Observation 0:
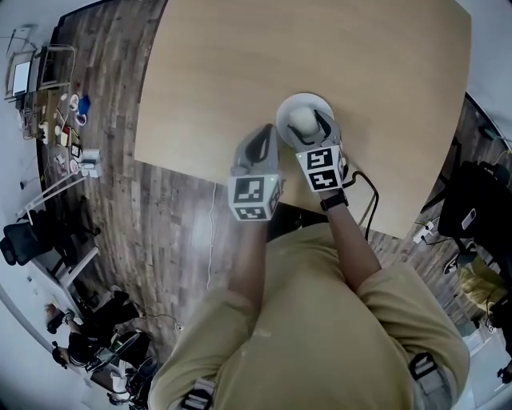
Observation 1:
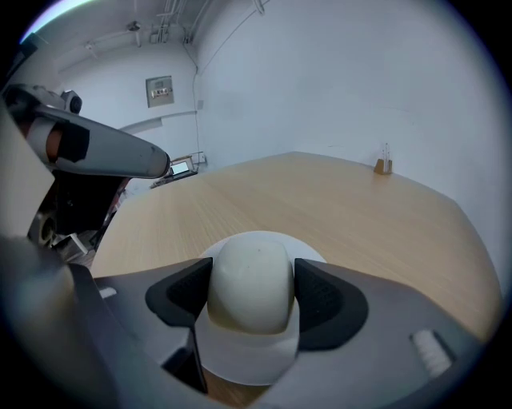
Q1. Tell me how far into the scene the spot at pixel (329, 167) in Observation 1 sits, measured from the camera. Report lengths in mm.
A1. It's 425 millimetres away.

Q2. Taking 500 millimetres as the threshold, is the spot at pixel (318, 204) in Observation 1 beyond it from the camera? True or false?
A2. false

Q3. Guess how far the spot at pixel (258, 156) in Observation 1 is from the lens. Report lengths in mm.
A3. Roughly 1065 millimetres.

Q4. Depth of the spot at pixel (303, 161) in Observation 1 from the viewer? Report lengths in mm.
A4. I'd say 509 millimetres.

